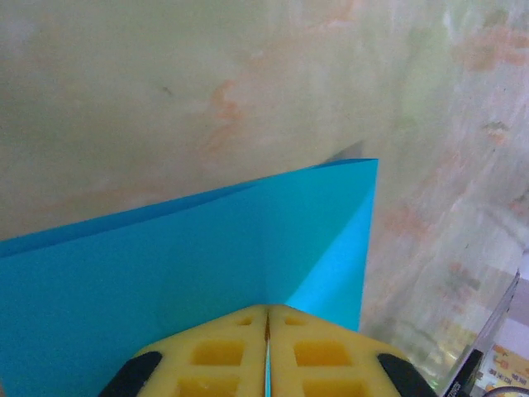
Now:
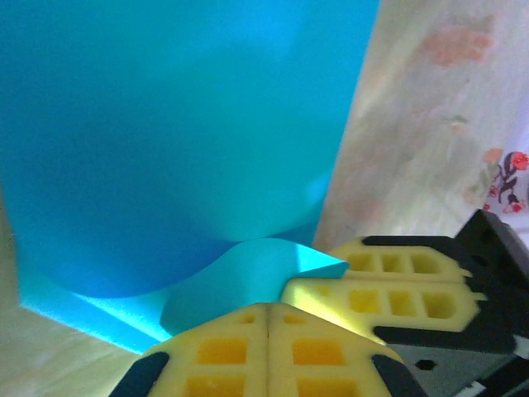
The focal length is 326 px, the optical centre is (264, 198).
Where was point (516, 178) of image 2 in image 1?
out of view
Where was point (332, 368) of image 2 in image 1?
on the gripper
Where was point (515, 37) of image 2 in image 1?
out of view
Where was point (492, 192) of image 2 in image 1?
out of view
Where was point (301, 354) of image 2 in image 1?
moved
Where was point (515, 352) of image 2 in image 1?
out of view
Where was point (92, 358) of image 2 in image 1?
out of view
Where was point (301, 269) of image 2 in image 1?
out of view
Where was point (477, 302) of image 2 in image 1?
out of view
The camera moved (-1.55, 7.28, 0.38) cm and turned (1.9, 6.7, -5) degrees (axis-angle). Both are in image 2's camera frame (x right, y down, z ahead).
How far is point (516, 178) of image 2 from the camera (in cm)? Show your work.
Same point in image 1: out of view, so can't triangulate
Depth by eye: about 53.3 cm
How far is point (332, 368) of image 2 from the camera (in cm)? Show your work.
Same point in image 1: it moves with the camera, so can't triangulate
Depth by eye: about 6.0 cm
